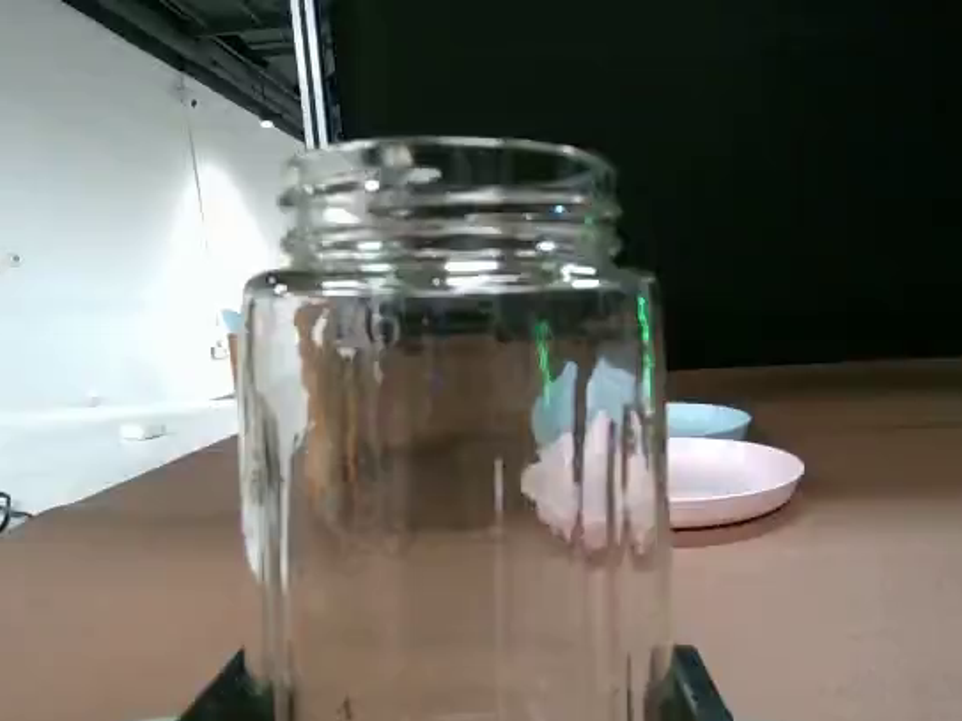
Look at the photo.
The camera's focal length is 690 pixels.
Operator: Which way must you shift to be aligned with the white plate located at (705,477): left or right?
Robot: Right.
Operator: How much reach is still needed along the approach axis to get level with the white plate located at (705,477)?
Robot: Approx. 355 millimetres.
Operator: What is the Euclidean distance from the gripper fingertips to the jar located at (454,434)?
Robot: Approx. 70 millimetres.
